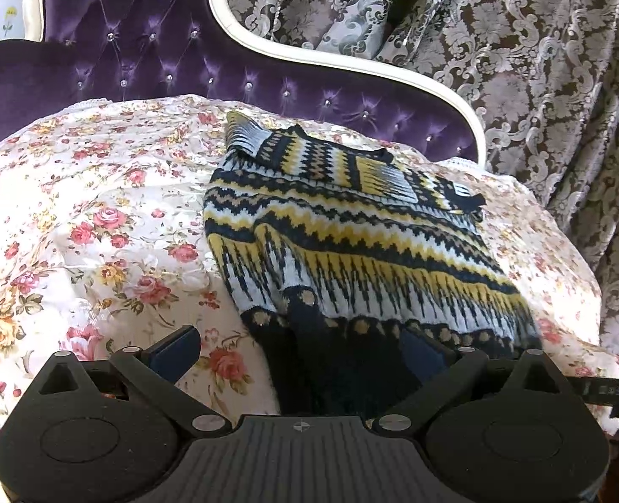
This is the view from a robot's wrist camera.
Tell me the distance from the viewpoint to the point at (177,238). [inches] Digits only.
9.3
The point at (254,81) and the point at (276,331): which of them is farther from the lens?
point at (254,81)
Estimate the camera's range to the point at (343,359). [inches] Digits only.
7.0
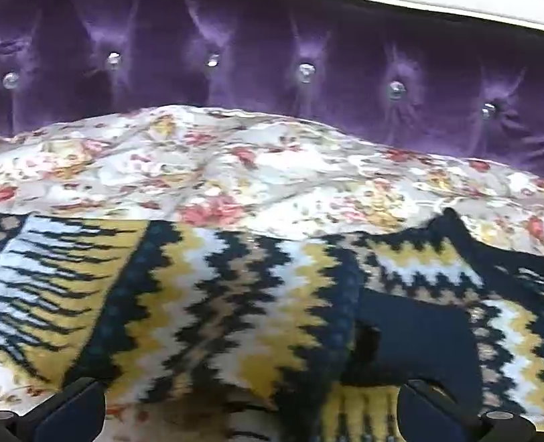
Tell me the distance from the viewpoint to the point at (130,37). [inches] Digits only.
17.4
The point at (396,179) and the point at (321,321): which of them is farther from the lens?
point at (396,179)
Estimate the camera's range to the point at (19,84). [inches] Digits only.
17.2
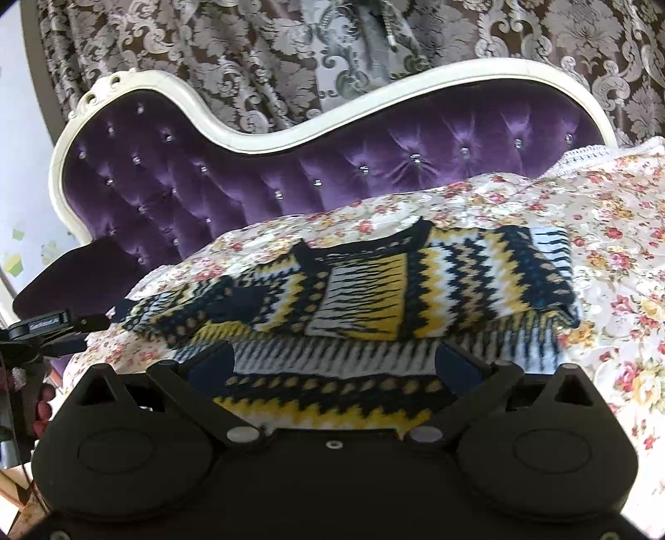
Tell me the distance from the viewpoint to the point at (137,314). [inches] Digits only.
17.9
The point at (539,264) and the point at (554,175): which of them is farther from the lens?
point at (554,175)
Estimate the camera's range to the point at (186,155). [inches] Digits only.
23.6
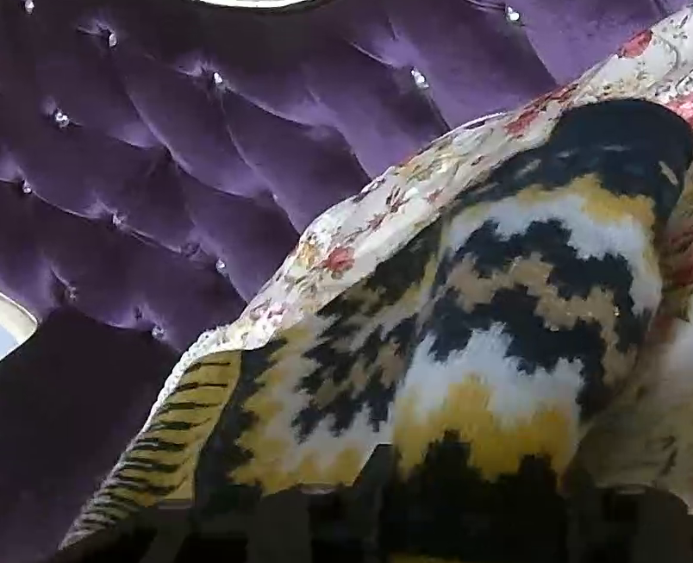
Tell me the distance from the viewpoint to the point at (497,14). [inches] Digits only.
14.8
The point at (654,449) and the point at (172,71): which of them is farther from the lens?
point at (172,71)
Estimate the camera's range to the point at (255,210). [inches] Digits only.
23.0
